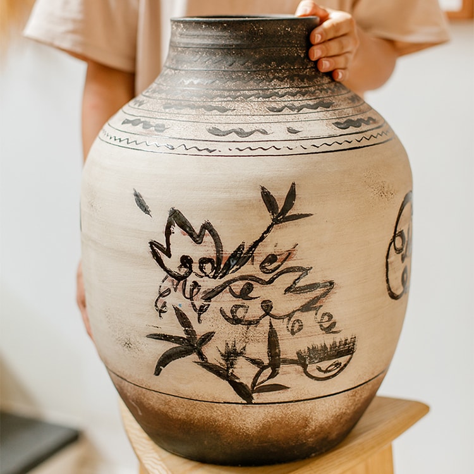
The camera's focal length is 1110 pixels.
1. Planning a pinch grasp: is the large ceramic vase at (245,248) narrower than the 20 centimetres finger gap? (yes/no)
No
